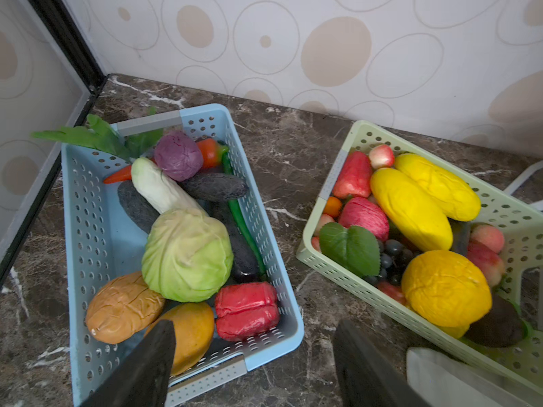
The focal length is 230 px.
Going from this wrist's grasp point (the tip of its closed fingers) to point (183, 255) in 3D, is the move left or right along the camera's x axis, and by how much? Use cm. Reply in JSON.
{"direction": "left", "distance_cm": 7.4}

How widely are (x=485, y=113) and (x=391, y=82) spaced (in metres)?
0.188

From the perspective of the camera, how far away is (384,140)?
35.3 centimetres

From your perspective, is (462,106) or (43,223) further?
(462,106)

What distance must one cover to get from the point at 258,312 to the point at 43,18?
0.497 m

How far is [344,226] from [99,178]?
1.159ft

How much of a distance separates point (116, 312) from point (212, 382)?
11.1 centimetres

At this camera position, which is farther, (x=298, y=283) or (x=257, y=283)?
(x=298, y=283)

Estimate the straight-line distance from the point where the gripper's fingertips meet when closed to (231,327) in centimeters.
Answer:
16.9

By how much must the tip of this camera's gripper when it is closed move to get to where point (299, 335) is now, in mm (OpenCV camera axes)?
(36, 70, 133)

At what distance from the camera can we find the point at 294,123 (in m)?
0.430

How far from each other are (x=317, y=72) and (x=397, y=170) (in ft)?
0.677

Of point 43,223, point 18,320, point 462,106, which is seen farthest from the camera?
point 462,106

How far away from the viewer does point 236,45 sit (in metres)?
0.366

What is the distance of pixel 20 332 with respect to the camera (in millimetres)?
250

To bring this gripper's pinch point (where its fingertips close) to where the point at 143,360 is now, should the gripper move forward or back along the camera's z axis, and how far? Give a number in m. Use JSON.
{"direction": "back", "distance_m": 0.027}

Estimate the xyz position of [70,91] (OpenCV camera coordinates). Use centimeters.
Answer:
(-37.5, -19.5, 39.4)

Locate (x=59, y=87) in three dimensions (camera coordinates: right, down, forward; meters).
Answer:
(-0.375, -0.192, 0.373)

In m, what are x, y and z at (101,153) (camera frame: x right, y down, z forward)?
(-0.228, -0.062, 0.286)

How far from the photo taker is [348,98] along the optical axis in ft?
1.436

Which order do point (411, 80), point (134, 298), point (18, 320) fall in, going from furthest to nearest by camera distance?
1. point (411, 80)
2. point (18, 320)
3. point (134, 298)

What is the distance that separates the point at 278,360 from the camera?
29.1 centimetres

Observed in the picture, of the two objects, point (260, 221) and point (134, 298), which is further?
point (260, 221)

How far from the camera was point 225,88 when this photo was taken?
43.4cm

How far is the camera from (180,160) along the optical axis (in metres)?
0.272

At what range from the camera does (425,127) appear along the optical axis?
0.475 meters
